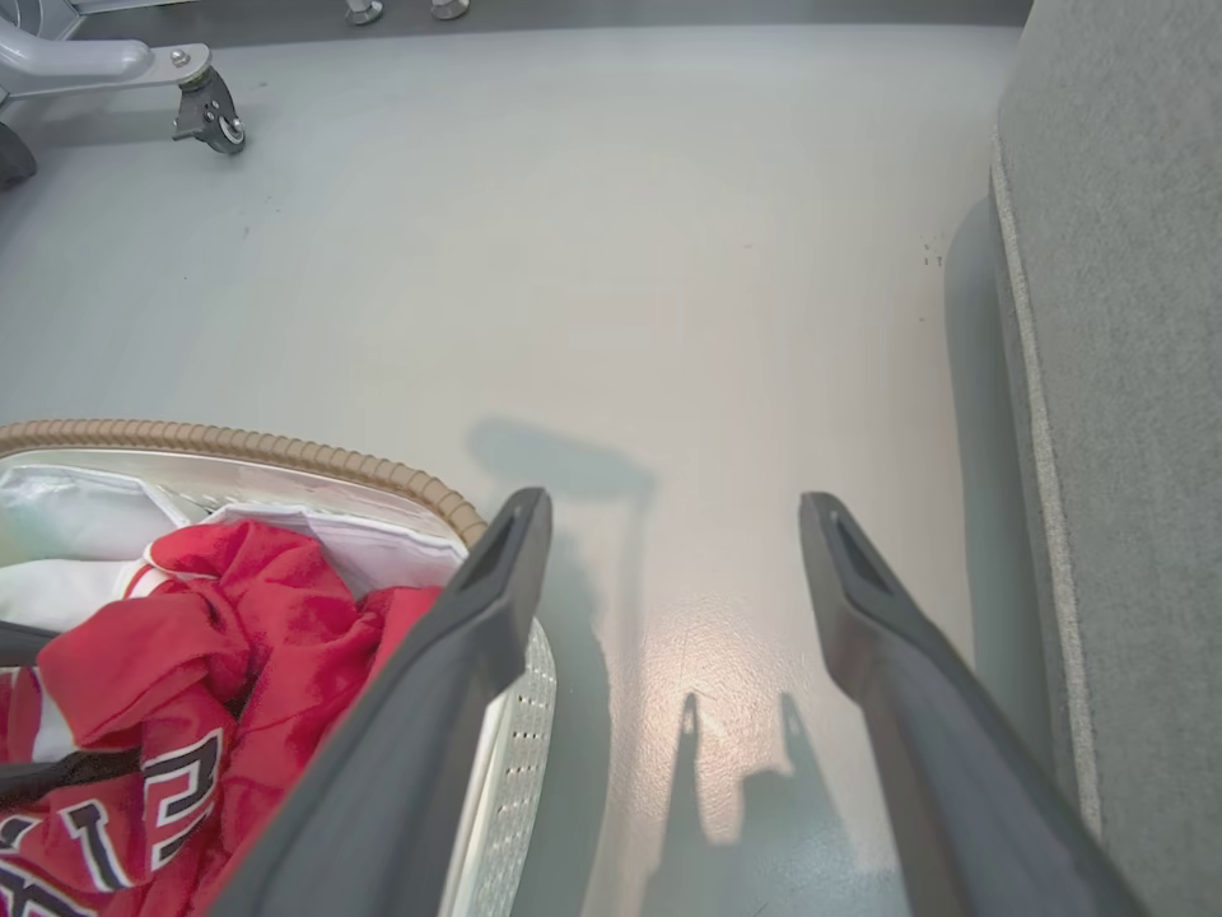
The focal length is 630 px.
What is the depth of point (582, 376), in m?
0.441
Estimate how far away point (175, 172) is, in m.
0.588
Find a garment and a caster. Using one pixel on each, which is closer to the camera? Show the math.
Garment: pixel (251, 641), depth ≈ 23.9 cm
Caster: pixel (206, 119), depth ≈ 54.7 cm
Compare the depths: 23.9 < 54.7
Closer to the camera: garment
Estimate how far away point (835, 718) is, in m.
0.333
